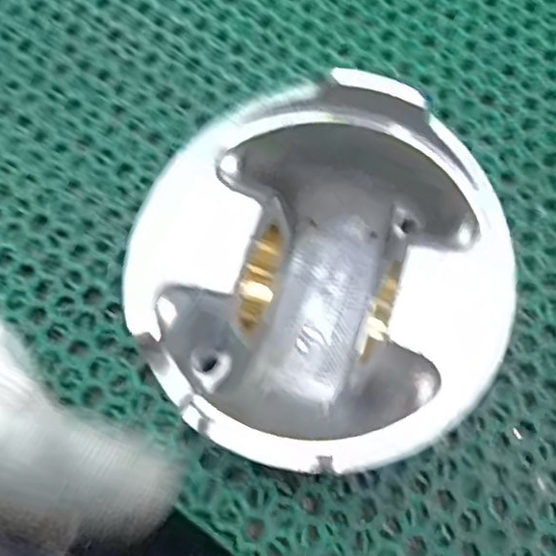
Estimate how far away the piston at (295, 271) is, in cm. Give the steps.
Opposite edges: (333, 68), (333, 473)
Physical size ≈ 14.1 cm
Apparent size = 473 − 68 = 405 px
Focal length ≈ 620 px
Depth = focal length × physical size ÷ apparent size = 620 × 14.1 ÷ 405 = 21.6 cm
